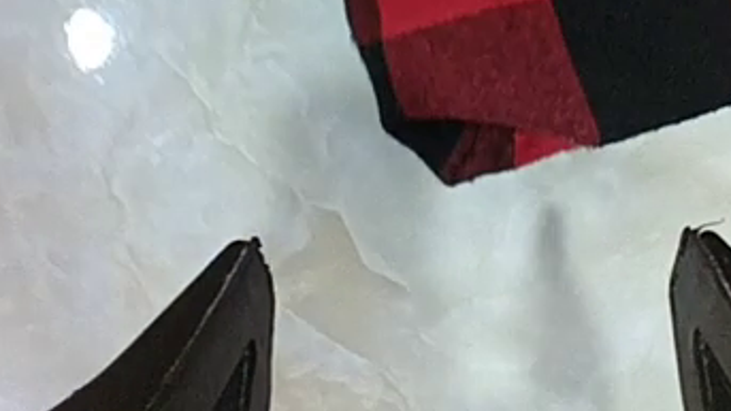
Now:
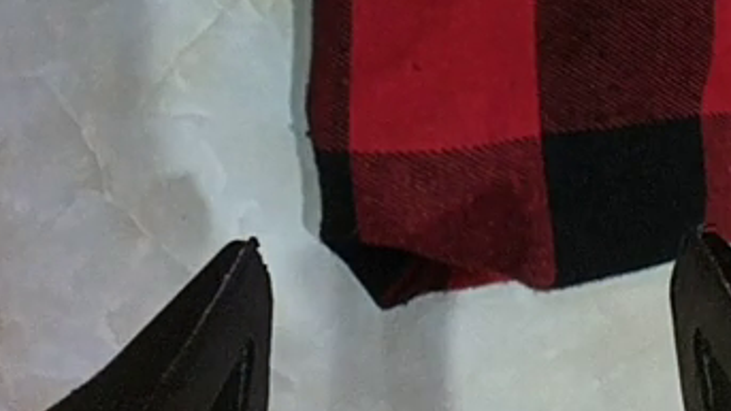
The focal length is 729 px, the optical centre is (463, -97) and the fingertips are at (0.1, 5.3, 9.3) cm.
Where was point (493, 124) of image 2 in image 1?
out of view
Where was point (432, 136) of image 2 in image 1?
[446, 13]
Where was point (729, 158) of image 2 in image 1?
out of view
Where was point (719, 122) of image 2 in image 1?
out of view
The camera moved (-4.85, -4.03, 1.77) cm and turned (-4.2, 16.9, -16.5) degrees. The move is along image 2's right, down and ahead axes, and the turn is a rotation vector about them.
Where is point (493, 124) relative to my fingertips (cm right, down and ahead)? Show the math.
Same point in image 1: out of view, so can't triangulate
Depth ≈ 13.6 cm
Right of the camera ≈ 0.6 cm
Down from the camera ≈ 4.3 cm
Offset = (right, down, depth) - fingertips = (0.6, 4.3, 13.6) - (0.1, 5.3, 9.3) = (0.5, -1.0, 4.3) cm
Is that point where the fingertips would close? no
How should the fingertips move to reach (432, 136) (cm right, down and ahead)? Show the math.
Same point in image 1: (446, 13)
Lens distortion: small
Without the rotation = (446, 13) rotated by (4.2, -16.9, 16.5) degrees = (202, -78)
Shift in x = 202 - 432 = -230 px
Pixels from centre = 202 - 463 = -261 px
Depth = (focal length * move right - pixels from centre * move ahead) / shift = (729 * (-4.85) - (-261) * 1.77) / (-230) = (-3535.65 - (-461.97)) / (-230) = -3073.68 / (-230) = 13.4 cm
Right of the camera = (x - centre x) * depth / focal length = (432 - 463) * 13.4 / 729 = -0.6 cm
Down from the camera = (y - centre y) * depth / focal length = (136 - (-97)) * 13.4 / 729 = 4.3 cm
Offset = (right, down, depth) - fingertips = (-0.6, 4.3, 13.4) - (0.1, 5.3, 9.3) = (-0.7, -1.0, 4.1) cm
Is that point where the fingertips would close? no
